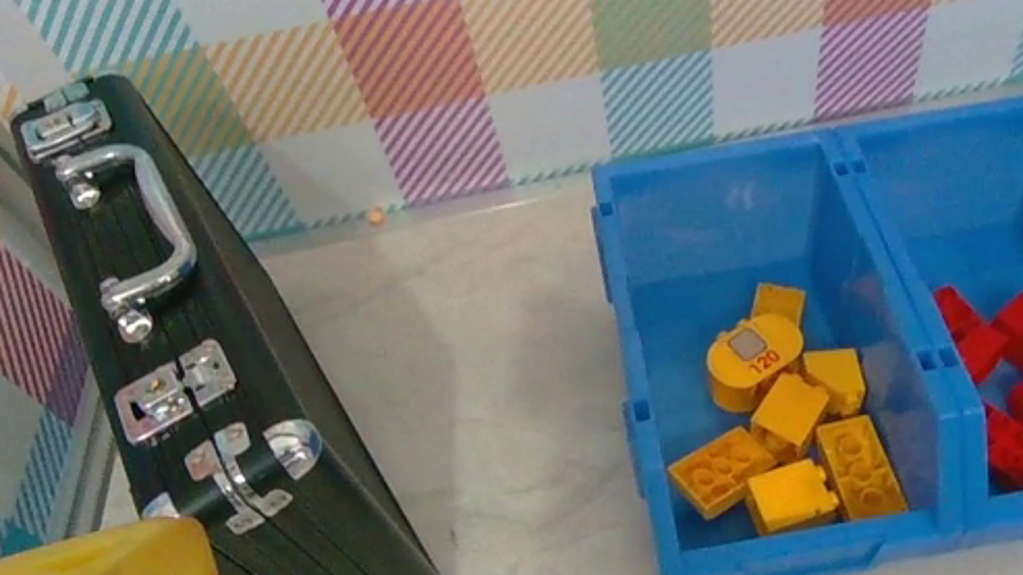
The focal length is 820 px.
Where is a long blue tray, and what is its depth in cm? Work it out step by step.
Pixel: (791, 530)
Opposite edges: (935, 114), (1005, 536)
Apparent size = √((1005 - 935)² + (536 - 114)²) = 428 px
Actual size ≈ 24.6 cm
Distance from the camera = focal length · actual size / apparent size = 820 · 24.6 / 428 = 47.1 cm
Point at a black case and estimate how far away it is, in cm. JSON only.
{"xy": [212, 376], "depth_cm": 30.6}
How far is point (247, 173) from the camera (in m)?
0.626
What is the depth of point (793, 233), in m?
0.551
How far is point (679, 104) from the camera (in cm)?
65.7
